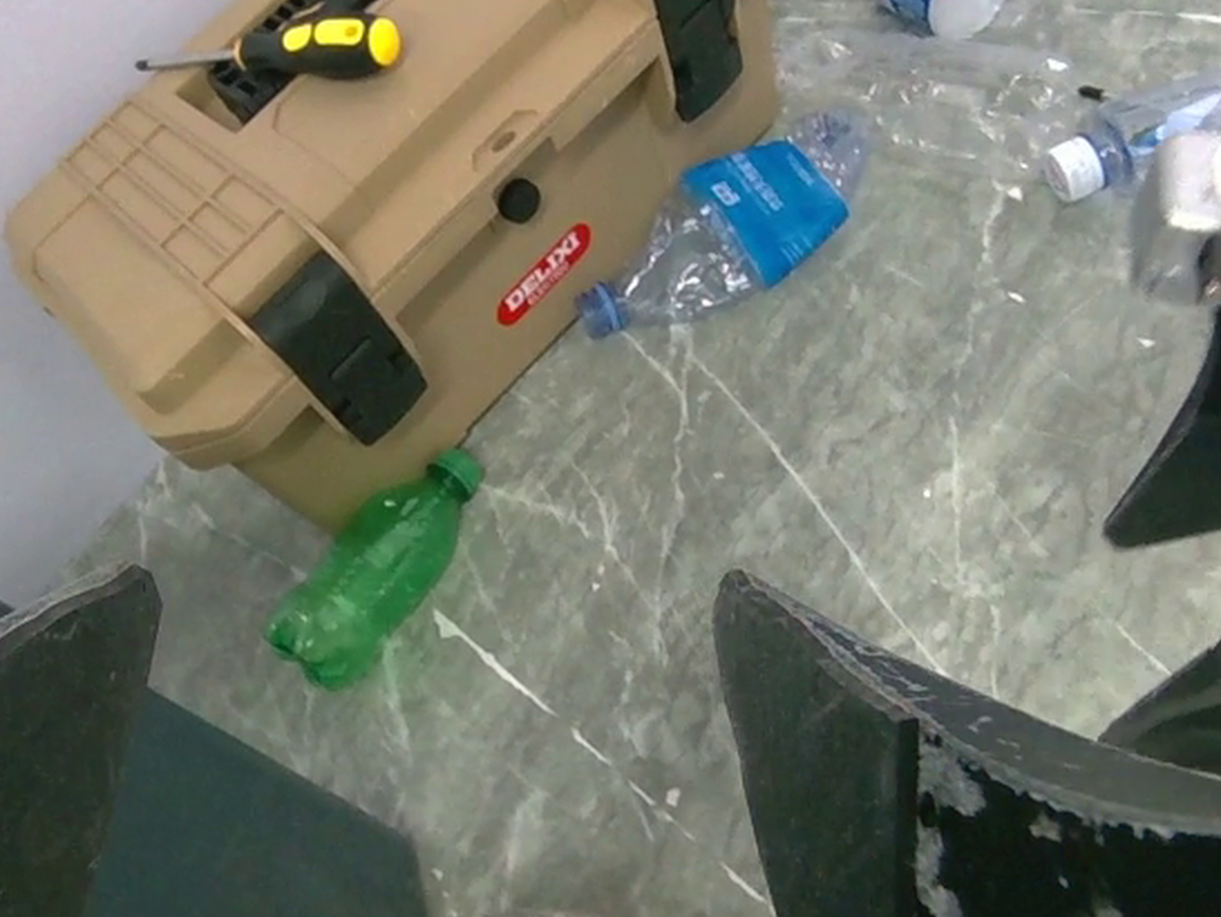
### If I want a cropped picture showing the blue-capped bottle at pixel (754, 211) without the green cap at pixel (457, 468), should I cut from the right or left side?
Left.

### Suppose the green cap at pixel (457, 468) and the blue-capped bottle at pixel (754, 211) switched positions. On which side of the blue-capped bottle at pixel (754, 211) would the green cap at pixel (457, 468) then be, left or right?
Right.

